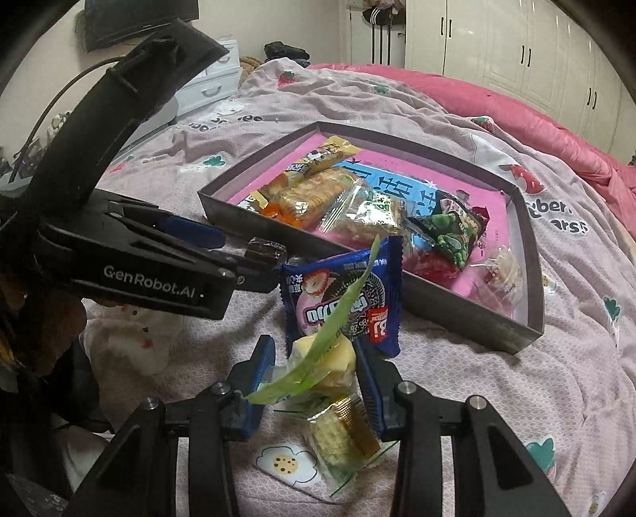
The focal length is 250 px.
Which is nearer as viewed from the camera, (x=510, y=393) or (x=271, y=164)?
(x=510, y=393)

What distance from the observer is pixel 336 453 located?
0.09 meters

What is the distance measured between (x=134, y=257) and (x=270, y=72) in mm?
771

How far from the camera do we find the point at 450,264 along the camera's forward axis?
14.0 centimetres

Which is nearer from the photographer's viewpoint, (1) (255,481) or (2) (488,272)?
(1) (255,481)

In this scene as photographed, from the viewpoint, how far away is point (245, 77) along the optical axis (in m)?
1.15

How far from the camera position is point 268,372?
0.309 ft

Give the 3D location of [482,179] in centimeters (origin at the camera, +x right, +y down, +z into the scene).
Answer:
(21.9, -12.9, 24.5)

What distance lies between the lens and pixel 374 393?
0.243 feet

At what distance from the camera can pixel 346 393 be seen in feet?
0.36

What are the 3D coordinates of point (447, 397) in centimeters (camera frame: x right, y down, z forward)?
(7.9, 7.2, 11.8)

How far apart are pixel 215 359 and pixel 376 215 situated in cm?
14.9

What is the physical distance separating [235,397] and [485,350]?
157mm

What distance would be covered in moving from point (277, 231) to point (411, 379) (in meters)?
0.13

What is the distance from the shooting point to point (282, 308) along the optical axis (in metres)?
0.16

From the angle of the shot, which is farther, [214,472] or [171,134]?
[171,134]

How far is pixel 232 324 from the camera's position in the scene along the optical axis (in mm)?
157
